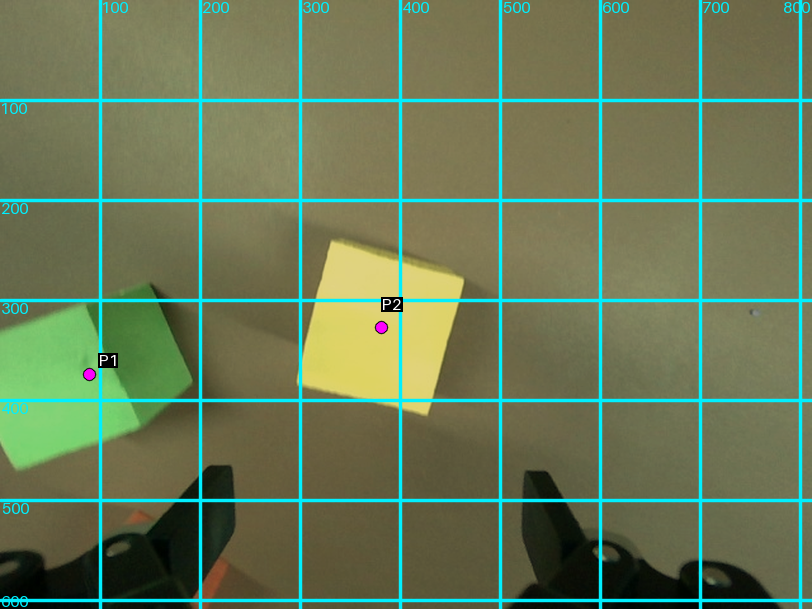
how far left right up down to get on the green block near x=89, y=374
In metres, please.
left: 0.128 m / up: 0.030 m
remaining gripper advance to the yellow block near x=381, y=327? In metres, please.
0.052 m
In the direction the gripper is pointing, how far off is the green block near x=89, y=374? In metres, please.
0.049 m
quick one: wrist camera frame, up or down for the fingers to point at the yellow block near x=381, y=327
up
